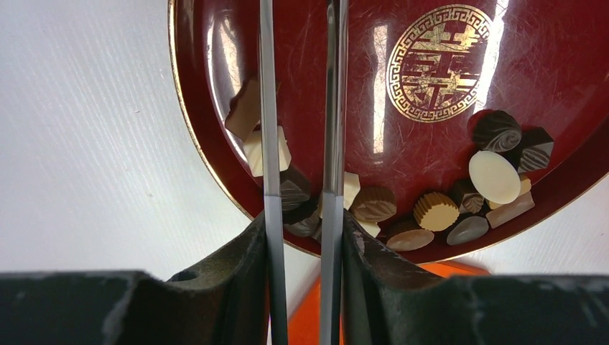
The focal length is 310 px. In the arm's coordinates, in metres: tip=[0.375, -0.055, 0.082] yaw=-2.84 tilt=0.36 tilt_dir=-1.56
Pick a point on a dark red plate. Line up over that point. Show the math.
Dark red plate: pixel (451, 59)
Where the gripper would land: (295, 150)
Offset right in the picture ≈ 0.095 m
Offset up in the picture ≈ 0.055 m
Picture right, in the arm's axes = (cos(yaw), sin(yaw)) = (cos(-2.84), sin(-2.84)) = (-0.955, -0.297)
Picture up, in the arm's axes = (-sin(yaw), cos(yaw)) = (0.297, -0.955)
Move = offset right × picture right + offset up × picture up = 0.095 × (-0.955, -0.297) + 0.055 × (0.297, -0.955) = (-0.074, -0.081) m
Goal = tip + move = (0.375, -0.055) + (-0.074, -0.081) = (0.301, -0.136) m
Distance to move = √((-0.074)² + (-0.081)²) = 0.110 m
Lined up to begin with (within 0.02 m)? 0.110 ≥ 0.02, so no
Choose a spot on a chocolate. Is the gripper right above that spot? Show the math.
Chocolate: pixel (498, 132)
Where the gripper would land: (295, 150)
Offset right in the picture ≈ 0.131 m
Offset up in the picture ≈ 0.012 m
Picture right, in the arm's axes = (cos(yaw), sin(yaw)) = (cos(-2.84), sin(-2.84)) = (-0.955, -0.297)
Picture up, in the arm's axes = (-sin(yaw), cos(yaw)) = (0.297, -0.955)
Move = offset right × picture right + offset up × picture up = 0.131 × (-0.955, -0.297) + 0.012 × (0.297, -0.955) = (-0.122, -0.050) m
Goal = tip + move = (0.375, -0.055) + (-0.122, -0.050) = (0.253, -0.105) m
Distance to move = √((-0.122)² + (-0.050)²) = 0.132 m
Lined up (within 0.02 m)? 0.132 ≥ 0.02, so no
